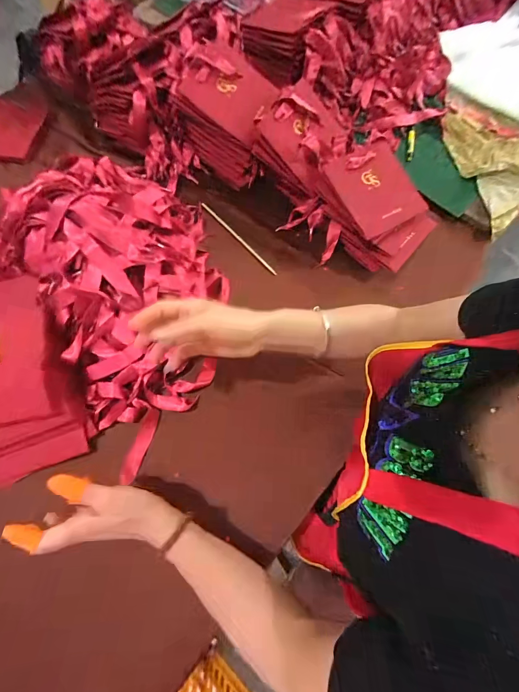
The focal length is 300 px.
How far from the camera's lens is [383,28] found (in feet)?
2.116

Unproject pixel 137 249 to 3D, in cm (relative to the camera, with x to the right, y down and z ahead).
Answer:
(-16.6, -13.2, 41.6)

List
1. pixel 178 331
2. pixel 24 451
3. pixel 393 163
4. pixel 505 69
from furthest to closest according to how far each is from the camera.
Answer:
pixel 505 69 > pixel 393 163 > pixel 24 451 > pixel 178 331

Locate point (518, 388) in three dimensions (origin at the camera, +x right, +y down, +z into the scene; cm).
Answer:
(17.6, 2.9, 20.7)

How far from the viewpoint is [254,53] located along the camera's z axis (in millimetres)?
619

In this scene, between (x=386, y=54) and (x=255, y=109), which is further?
(x=386, y=54)

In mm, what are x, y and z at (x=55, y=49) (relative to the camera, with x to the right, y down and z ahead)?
(-358, -521, 536)

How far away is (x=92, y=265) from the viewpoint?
0.388m

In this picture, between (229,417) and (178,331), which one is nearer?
(178,331)

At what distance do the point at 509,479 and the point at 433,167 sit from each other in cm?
64.3

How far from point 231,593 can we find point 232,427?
0.691 feet

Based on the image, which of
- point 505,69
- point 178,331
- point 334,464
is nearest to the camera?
point 178,331

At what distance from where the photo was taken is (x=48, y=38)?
57.9 cm

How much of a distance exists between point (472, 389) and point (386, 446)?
0.277 feet

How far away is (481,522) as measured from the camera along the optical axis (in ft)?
0.570

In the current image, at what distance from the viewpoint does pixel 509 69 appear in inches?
27.64

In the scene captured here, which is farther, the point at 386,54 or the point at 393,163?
the point at 386,54

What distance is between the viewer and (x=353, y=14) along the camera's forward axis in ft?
1.977

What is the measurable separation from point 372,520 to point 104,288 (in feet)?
1.315

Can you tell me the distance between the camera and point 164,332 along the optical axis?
0.294 metres

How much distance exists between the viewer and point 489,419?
0.691 feet

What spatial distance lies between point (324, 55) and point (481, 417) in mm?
705

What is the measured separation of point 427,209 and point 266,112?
31.2 centimetres
